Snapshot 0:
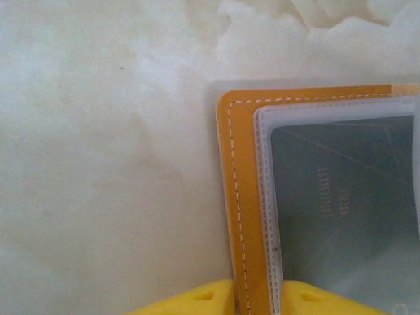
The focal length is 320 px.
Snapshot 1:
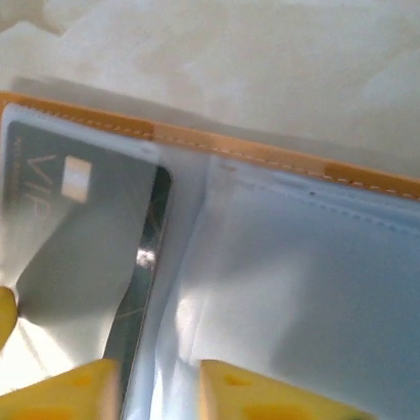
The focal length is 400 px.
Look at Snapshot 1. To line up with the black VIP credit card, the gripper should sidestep left.
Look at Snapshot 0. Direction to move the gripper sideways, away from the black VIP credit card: left.
